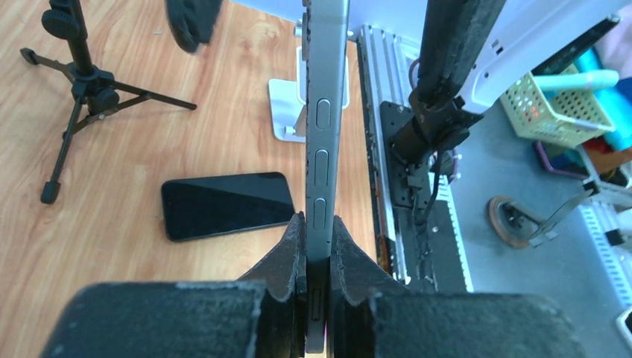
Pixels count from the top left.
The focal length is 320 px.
The grey-edged phone at [326, 112] appears at a camera distance of 74 millimetres.
The grey-edged phone at [326, 112] and point [495, 161] are 634 millimetres apart.
The range from the camera to point [17, 31] is 380 millimetres.
Seen from the camera, point [389, 28] lies at a depth of 683 millimetres.
